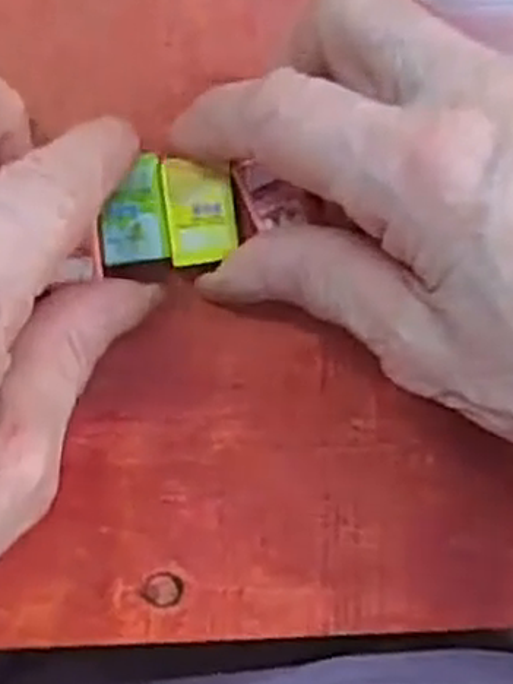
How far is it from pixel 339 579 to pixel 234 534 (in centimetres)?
2.9

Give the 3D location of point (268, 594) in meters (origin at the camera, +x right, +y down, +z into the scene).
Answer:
(0.003, 0.061, 0.255)

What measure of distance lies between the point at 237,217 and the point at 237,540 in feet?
0.26

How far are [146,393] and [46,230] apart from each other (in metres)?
0.07

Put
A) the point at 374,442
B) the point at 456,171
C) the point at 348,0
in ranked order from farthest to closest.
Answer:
the point at 374,442, the point at 348,0, the point at 456,171

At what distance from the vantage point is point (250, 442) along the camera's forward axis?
0.25m

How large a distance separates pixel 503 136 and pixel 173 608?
0.452 feet

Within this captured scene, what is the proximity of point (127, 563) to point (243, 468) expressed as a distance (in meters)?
0.04

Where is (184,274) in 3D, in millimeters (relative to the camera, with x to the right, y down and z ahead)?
(-17, -16, 241)

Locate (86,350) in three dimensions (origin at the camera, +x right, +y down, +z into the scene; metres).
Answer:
(-0.037, 0.002, 0.221)

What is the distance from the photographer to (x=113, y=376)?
0.787 feet

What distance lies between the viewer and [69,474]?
239 millimetres

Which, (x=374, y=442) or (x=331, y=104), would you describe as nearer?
(x=331, y=104)

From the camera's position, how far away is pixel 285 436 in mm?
254

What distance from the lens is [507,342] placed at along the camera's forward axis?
0.19 m

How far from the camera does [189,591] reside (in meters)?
0.25

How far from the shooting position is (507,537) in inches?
10.64

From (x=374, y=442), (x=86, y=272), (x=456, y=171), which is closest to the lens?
(x=456, y=171)

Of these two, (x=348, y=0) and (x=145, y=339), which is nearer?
(x=348, y=0)

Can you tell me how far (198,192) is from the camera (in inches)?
9.40

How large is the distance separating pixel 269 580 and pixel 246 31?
137mm

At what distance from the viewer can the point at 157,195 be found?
23.7cm
